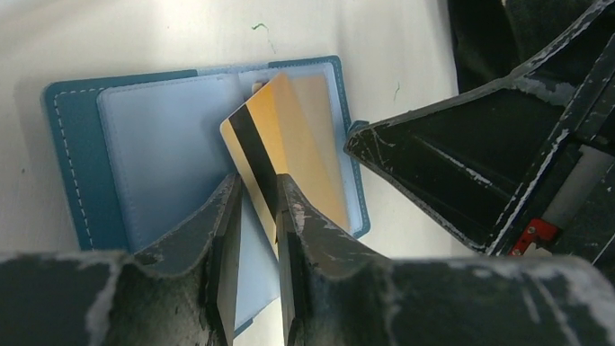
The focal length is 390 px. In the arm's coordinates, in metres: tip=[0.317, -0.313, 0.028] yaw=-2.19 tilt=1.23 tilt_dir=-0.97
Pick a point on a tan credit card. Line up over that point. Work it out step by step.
Tan credit card: pixel (278, 135)
Spot straight below the gripper: (248, 183)
Gap right in the picture ≈ 0.017 m
Gap up in the picture ≈ 0.022 m
Picture right, in the arm's axes = (cos(yaw), sin(yaw)) = (cos(-2.19), sin(-2.19)) = (-0.580, -0.814)
Picture up, in the arm's axes = (-sin(yaw), cos(yaw)) = (0.814, -0.580)
Move = gap right × picture right + gap up × picture up = 0.017 × (-0.580, -0.814) + 0.022 × (0.814, -0.580) = (0.008, -0.027) m
Goal = tip + move = (0.317, -0.313) + (0.008, -0.027) = (0.325, -0.340) m
Distance to move = √(0.008² + (-0.027)²) = 0.028 m
Lined up before the move (within 0.02 m)? 0.028 ≥ 0.02, so no
